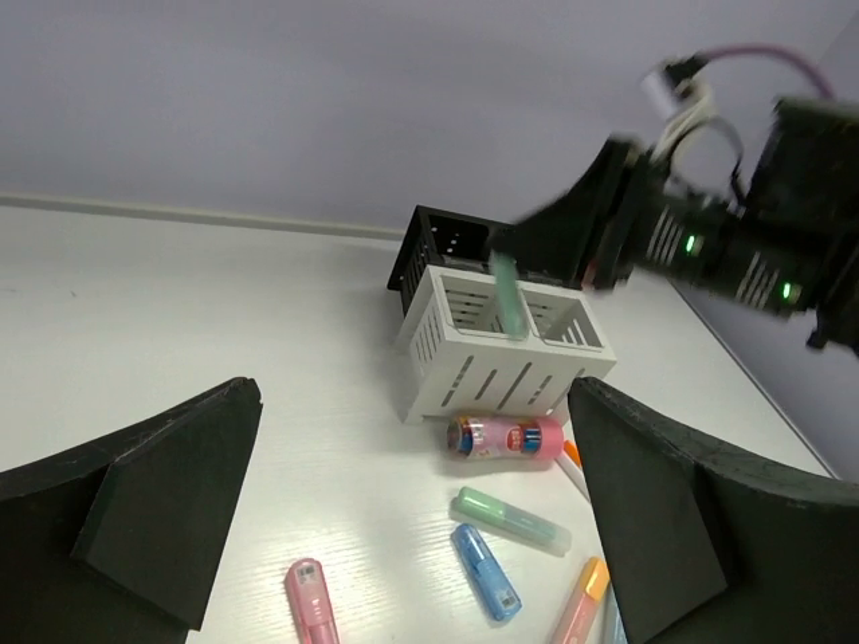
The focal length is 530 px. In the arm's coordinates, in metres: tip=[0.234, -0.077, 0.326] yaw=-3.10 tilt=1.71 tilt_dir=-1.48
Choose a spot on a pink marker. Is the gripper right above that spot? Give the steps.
Pink marker: at (305, 580)
Going straight down, the gripper lands: below the picture
Error right in the picture ≈ 0.007 m
Error up in the picture ≈ 0.066 m
Picture right, in the arm's axes = (cos(yaw), sin(yaw)) = (cos(-3.10), sin(-3.10)) = (-0.999, -0.042)
Picture up, in the arm's axes = (-sin(yaw), cos(yaw)) = (0.042, -0.999)
Move = error right * picture right + error up * picture up = 0.007 * (-0.999, -0.042) + 0.066 * (0.042, -0.999) = (-0.004, -0.066) m
Goal = tip + move = (0.234, -0.077) + (-0.004, -0.066) = (0.230, -0.143) m
Distance to move = sqrt((-0.004)^2 + (-0.066)^2) = 0.066 m
Lined up (within 0.02 m)? 0.066 >= 0.02, so no
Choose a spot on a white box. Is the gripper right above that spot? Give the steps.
White box: at (470, 368)
Going straight down, the gripper lands: below the picture
Error right in the picture ≈ 0.117 m
Error up in the picture ≈ 0.239 m
Picture right, in the arm's axes = (cos(yaw), sin(yaw)) = (cos(-3.10), sin(-3.10)) = (-0.999, -0.042)
Picture up, in the arm's axes = (-sin(yaw), cos(yaw)) = (0.042, -0.999)
Move = error right * picture right + error up * picture up = 0.117 * (-0.999, -0.042) + 0.239 * (0.042, -0.999) = (-0.107, -0.244) m
Goal = tip + move = (0.234, -0.077) + (-0.107, -0.244) = (0.127, -0.321) m
Distance to move = sqrt((-0.107)^2 + (-0.244)^2) = 0.266 m
Lined up (within 0.02 m)? 0.266 >= 0.02, so no
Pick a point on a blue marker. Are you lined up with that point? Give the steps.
Blue marker: at (502, 603)
Going straight down, the gripper lands: below the picture
Error right in the picture ≈ 0.171 m
Error up in the picture ≈ 0.068 m
Picture right, in the arm's axes = (cos(yaw), sin(yaw)) = (cos(-3.10), sin(-3.10)) = (-0.999, -0.042)
Picture up, in the arm's axes = (-sin(yaw), cos(yaw)) = (0.042, -0.999)
Move = error right * picture right + error up * picture up = 0.171 * (-0.999, -0.042) + 0.068 * (0.042, -0.999) = (-0.168, -0.075) m
Goal = tip + move = (0.234, -0.077) + (-0.168, -0.075) = (0.066, -0.152) m
Distance to move = sqrt((-0.168)^2 + (-0.075)^2) = 0.184 m
Lined up (within 0.02 m)? 0.184 >= 0.02, so no
